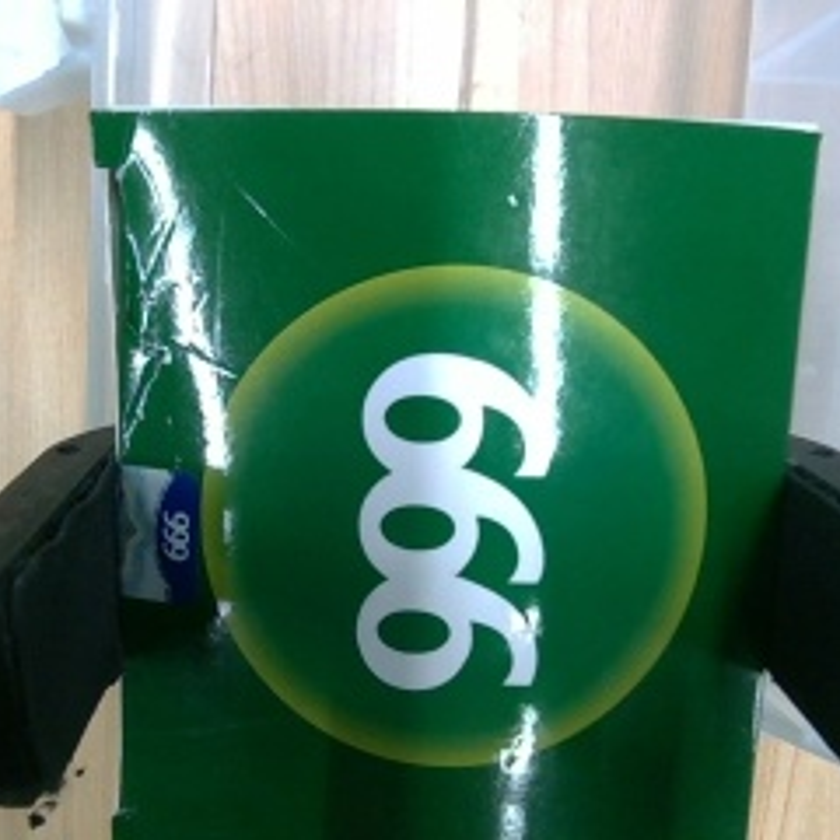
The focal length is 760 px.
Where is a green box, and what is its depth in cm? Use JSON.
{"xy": [463, 474], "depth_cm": 8.0}
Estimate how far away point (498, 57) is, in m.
0.23
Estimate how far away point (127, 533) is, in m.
0.08
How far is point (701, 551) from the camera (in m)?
0.08
